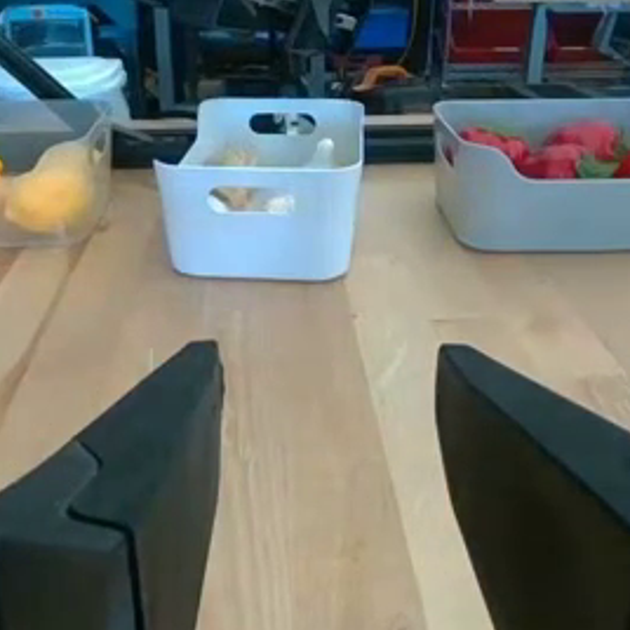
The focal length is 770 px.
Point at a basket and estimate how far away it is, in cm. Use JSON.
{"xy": [273, 240], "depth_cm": 50.0}
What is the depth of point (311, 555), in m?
0.297
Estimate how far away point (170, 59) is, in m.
2.777
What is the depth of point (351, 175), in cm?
47.7
